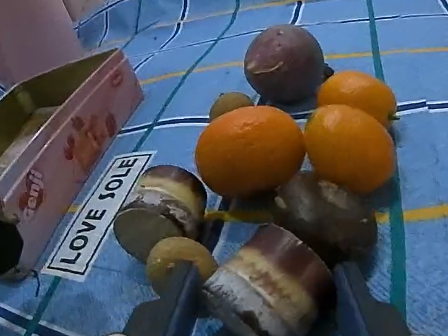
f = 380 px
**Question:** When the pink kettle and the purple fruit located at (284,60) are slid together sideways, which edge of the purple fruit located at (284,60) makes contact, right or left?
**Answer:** Left

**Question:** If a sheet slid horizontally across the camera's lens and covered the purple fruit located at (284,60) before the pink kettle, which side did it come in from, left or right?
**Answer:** Right

